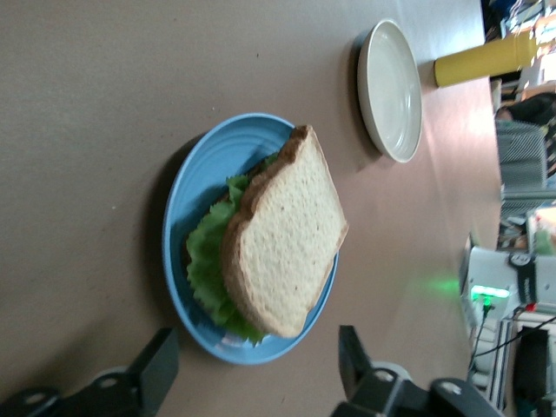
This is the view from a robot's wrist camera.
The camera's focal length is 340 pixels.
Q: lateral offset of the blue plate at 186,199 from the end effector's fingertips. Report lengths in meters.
left: 0.056 m
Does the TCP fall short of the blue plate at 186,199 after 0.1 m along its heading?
no
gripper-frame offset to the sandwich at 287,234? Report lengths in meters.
right: 0.015 m, up: 0.039 m and forward: 0.078 m
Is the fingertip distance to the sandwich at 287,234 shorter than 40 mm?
no
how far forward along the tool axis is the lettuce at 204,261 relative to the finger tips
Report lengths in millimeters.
approximately 62 mm
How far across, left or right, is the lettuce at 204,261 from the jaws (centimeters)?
left: 4.0 cm
